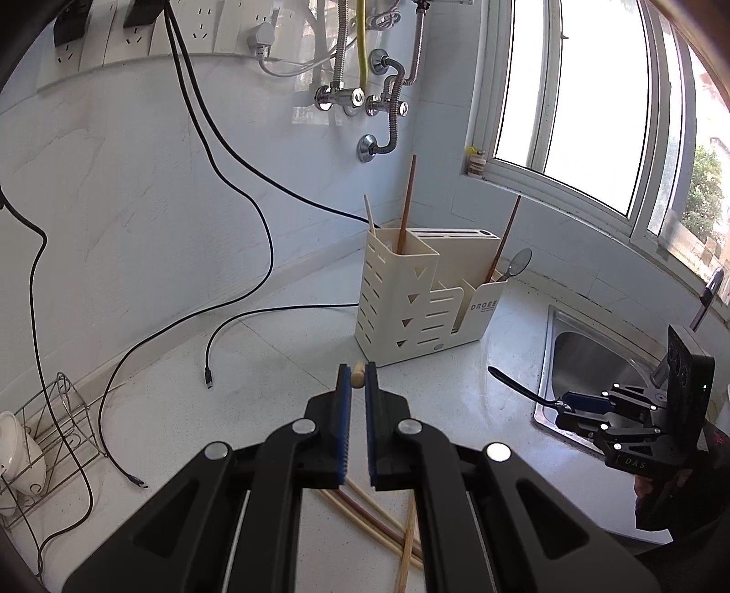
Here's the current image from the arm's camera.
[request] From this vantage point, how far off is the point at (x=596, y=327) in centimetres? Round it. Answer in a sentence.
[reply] In this image, the depth of the point at (x=596, y=327) is roughly 53 cm.
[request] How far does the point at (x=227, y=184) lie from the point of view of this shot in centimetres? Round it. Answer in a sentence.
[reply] As far as I can tell, the point at (x=227, y=184) is 33 cm from the camera.
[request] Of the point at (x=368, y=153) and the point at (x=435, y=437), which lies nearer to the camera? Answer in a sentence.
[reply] In the depth comparison of the point at (x=368, y=153) and the point at (x=435, y=437), the closer one is the point at (x=435, y=437).
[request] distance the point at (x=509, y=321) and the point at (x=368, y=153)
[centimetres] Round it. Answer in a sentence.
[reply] Taking depth into account, the point at (x=509, y=321) and the point at (x=368, y=153) are 45 cm apart.
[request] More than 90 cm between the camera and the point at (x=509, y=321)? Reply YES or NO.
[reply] NO
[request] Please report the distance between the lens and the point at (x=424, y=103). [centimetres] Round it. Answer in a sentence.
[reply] Along the camera's viewing axis, the point at (x=424, y=103) is 60 cm out.
